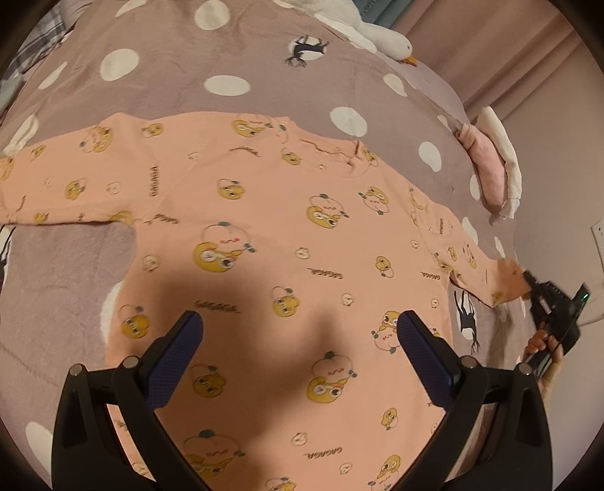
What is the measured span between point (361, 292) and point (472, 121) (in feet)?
4.92

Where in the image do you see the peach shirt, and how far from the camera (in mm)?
(264, 234), 196 mm

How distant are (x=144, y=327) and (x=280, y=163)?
0.657ft

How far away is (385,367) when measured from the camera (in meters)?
0.19

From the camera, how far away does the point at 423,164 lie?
1.264ft

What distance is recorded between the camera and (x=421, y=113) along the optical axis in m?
0.40

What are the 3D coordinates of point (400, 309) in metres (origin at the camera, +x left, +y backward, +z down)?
(-0.104, -0.227, 0.066)

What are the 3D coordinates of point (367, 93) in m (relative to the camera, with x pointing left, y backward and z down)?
(-0.120, -0.350, -0.285)

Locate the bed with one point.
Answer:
(226,49)

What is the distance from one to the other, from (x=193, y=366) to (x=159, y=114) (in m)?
0.27

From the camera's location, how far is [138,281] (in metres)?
0.13

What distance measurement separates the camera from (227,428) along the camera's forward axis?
0.387 feet

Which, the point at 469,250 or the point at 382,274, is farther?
the point at 469,250

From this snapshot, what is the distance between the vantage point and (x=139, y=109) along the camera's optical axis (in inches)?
7.54

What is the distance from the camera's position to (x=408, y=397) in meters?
0.18

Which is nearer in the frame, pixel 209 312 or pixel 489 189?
pixel 209 312

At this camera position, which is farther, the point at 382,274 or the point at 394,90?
the point at 394,90

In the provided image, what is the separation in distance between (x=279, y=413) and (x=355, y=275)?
142mm

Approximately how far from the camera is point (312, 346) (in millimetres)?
173
